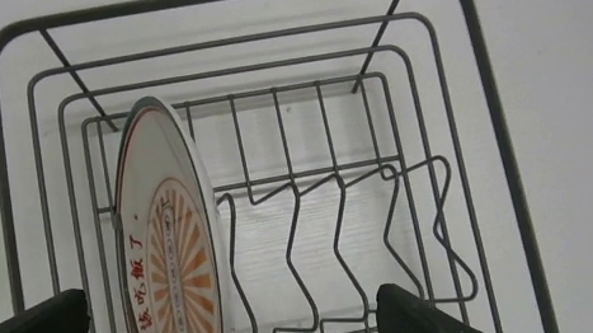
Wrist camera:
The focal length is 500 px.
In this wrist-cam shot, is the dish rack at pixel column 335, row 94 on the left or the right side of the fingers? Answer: right
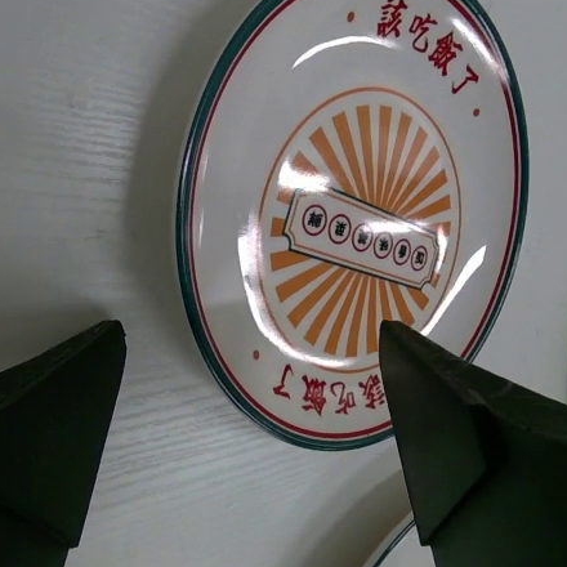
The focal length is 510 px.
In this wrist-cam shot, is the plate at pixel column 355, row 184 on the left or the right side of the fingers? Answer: right
